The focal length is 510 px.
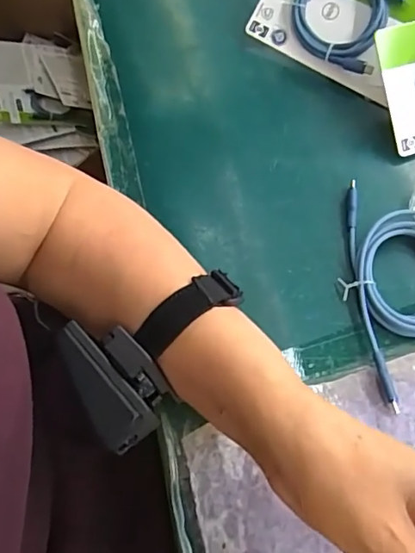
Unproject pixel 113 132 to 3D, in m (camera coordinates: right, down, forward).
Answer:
(-0.079, -0.123, 0.434)

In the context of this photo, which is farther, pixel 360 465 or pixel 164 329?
pixel 164 329

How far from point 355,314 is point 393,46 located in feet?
0.700

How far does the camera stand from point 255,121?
42.8 cm

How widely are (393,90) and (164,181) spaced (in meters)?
0.198

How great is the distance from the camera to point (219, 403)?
0.882 feet

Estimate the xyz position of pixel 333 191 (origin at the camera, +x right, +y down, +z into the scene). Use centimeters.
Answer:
(10.0, -6.7, 39.2)

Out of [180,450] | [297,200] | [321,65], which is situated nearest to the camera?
[180,450]

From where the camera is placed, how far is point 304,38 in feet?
1.422

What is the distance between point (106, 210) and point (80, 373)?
10.0cm

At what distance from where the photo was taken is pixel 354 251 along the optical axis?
0.366 meters

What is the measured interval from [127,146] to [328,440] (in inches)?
11.63

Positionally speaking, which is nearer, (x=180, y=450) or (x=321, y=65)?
(x=180, y=450)

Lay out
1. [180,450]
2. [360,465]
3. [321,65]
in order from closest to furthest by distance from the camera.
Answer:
1. [360,465]
2. [180,450]
3. [321,65]

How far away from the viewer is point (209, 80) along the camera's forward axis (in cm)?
45.9

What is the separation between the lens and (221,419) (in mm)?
277

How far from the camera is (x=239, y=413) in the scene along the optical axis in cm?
25.7

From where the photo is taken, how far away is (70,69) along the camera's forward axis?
995 mm

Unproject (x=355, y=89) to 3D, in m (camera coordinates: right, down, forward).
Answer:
(0.129, -0.164, 0.425)

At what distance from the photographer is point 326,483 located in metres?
0.221

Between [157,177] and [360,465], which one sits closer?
[360,465]

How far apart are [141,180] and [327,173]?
151 millimetres

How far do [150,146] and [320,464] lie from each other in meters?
0.301
